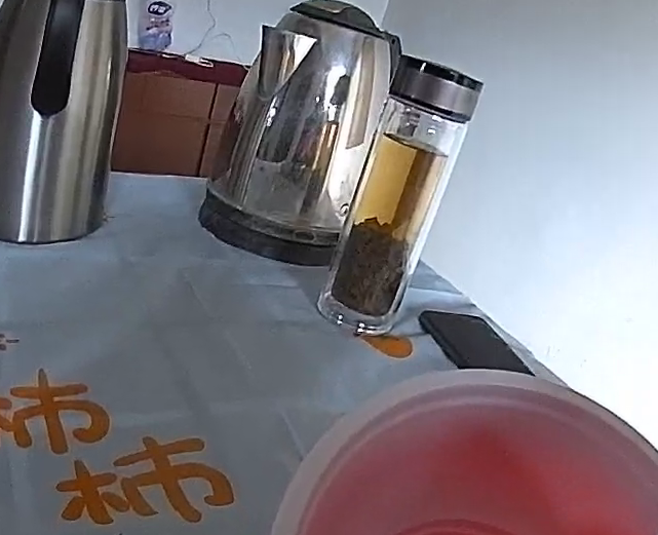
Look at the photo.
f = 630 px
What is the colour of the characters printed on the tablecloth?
Orange
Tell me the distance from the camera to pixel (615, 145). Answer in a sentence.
I'd estimate 67.1 inches.
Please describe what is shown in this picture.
A table covered with a printed cloth holds two shiny metal vessels, a clear bottle of amber liquid with dark leaves, a dark phone-like object and a red container with a pale rim.
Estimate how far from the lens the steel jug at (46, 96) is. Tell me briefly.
Roughly 16.4 inches.
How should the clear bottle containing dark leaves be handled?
Grip it gently and keep it upright
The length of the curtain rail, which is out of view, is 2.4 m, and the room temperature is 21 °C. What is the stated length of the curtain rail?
2.4 m
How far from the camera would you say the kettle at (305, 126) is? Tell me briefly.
About 22.7 inches from the camera.
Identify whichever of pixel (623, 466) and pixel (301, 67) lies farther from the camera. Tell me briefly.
Pixel (301, 67), by depth.
